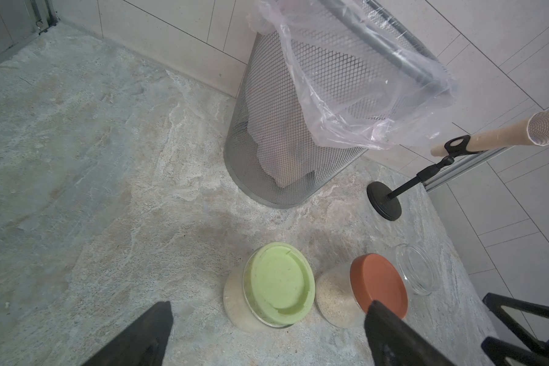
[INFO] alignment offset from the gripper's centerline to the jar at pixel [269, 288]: 0.1 centimetres to the right / 8.9 centimetres down
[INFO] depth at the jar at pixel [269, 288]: 21.0 centimetres
